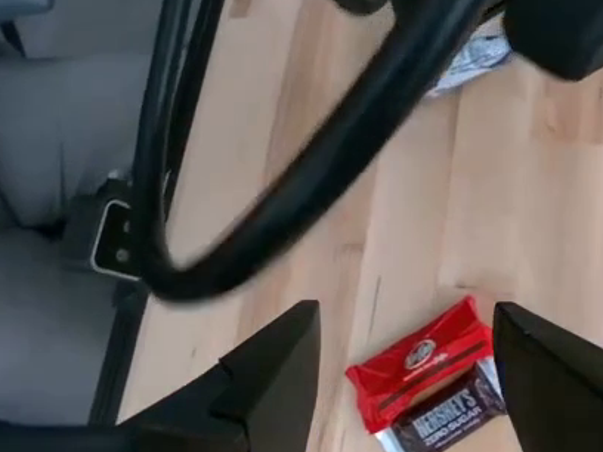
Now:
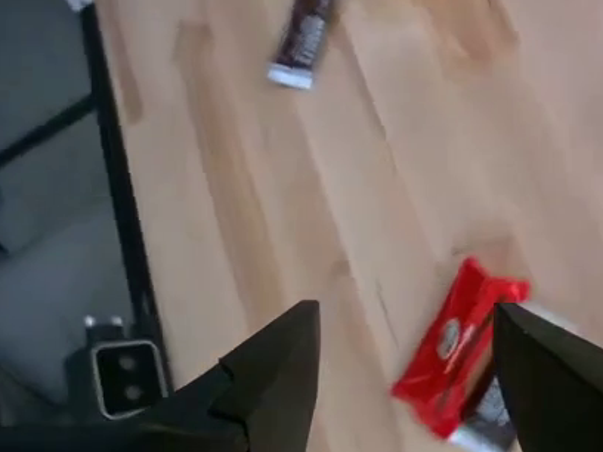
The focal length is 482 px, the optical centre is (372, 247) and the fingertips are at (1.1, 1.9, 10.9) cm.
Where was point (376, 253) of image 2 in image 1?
[392, 251]
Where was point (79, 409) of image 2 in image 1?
[69, 252]
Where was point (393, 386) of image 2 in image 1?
[350, 367]
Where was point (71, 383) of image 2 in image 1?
[67, 221]
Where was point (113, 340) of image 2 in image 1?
[126, 200]
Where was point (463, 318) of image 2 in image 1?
[441, 344]
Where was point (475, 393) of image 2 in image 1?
[418, 407]
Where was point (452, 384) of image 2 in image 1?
[404, 393]
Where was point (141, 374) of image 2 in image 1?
[135, 242]
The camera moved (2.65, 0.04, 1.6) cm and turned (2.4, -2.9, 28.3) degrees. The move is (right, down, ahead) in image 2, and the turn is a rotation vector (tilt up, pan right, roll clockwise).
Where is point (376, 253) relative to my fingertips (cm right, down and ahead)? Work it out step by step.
Match in image 1: (392, 251)
Lens distortion: small
Without the rotation = (392, 251) rotated by (-2.4, 2.9, -28.3) degrees = (420, 255)
Disparity in x = 420 - 376 = 44 px
Pixels from centre = 420 - 372 = 48 px
Depth = (focal length * move right - pixels from centre * move ahead) / disparity = (482 * 2.65 - 48 * 1.6) / 44 = (1277.3 - 76.8) / 44 = 1200.5 / 44 = 27.3 cm
Right of the camera = (x - centre x) * depth / focal length = (376 - 372) * 27.3 / 482 = 0.2 cm
Down from the camera = (y - centre y) * depth / focal length = (253 - 247) * 27.3 / 482 = 0.3 cm
Offset = (right, down, depth) - fingertips = (0.2, 0.3, 27.3) - (1.1, 1.9, 10.9) = (-0.9, -1.6, 16.4) cm
Is that point where the fingertips would close? no
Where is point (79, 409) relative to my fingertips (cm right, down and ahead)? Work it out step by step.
Match in image 1: (69, 252)
Lens distortion: small
Without the rotation = (69, 252) rotated by (-2.4, 2.9, -28.3) degrees = (141, 405)
Disparity in x = 141 - 79 = 62 px
Pixels from centre = 141 - 372 = -231 px
Depth = (focal length * move right - pixels from centre * move ahead) / disparity = (482 * 2.65 - (-231) * 1.6) / 62 = (1277.3 - (-369.6)) / 62 = 1646.9 / 62 = 26.6 cm
Right of the camera ~ -16.4 cm
Down from the camera ~ 9.1 cm
Offset = (right, down, depth) - fingertips = (-16.4, 9.1, 26.6) - (1.1, 1.9, 10.9) = (-17.5, 7.2, 15.7) cm
Is that point where the fingertips would close? no
